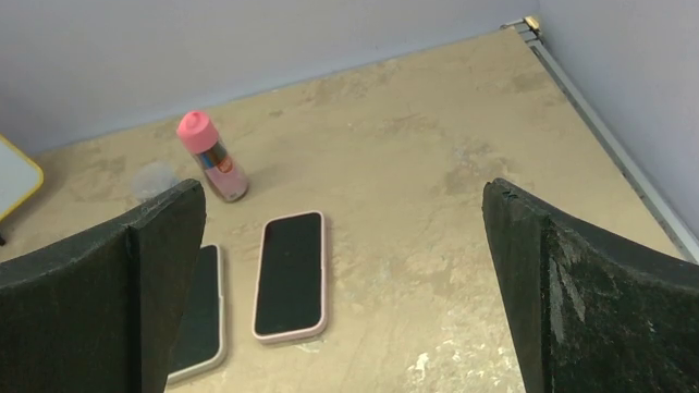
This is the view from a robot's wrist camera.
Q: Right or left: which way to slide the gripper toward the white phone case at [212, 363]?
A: Left.
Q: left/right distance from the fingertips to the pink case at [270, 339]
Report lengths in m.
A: 0.073 meters left.
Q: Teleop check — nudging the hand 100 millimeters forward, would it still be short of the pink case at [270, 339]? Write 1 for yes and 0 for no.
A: 0
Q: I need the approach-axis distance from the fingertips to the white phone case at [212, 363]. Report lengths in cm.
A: 3.2 centimeters.
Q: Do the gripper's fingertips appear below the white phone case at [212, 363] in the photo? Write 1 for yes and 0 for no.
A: 0.
